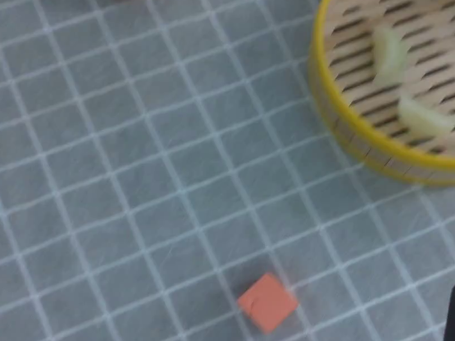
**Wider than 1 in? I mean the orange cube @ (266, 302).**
Yep

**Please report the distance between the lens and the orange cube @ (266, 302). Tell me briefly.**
16.2 in or so.

